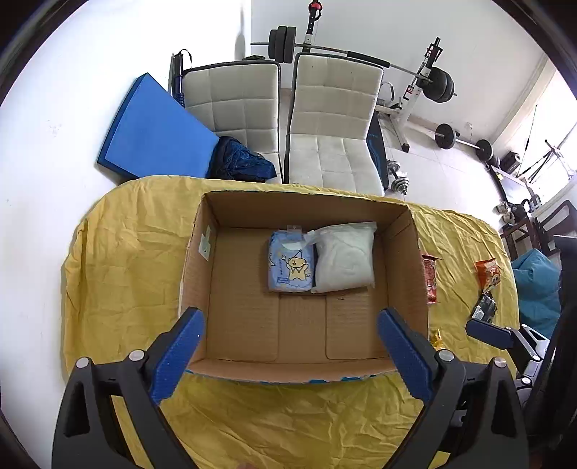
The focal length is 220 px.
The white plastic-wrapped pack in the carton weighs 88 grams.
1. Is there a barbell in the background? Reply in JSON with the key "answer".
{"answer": "yes"}
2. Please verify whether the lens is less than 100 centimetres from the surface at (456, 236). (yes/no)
Yes
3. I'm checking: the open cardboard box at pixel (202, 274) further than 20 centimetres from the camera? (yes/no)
Yes
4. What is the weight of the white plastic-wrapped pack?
The white plastic-wrapped pack weighs 88 grams.
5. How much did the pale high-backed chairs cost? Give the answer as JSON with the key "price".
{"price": "can't tell from the photo"}
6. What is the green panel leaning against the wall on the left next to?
The panel is blue; it's beside a chair.
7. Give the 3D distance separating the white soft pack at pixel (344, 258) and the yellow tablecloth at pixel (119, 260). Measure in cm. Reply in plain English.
Straight line: 41.0 centimetres.
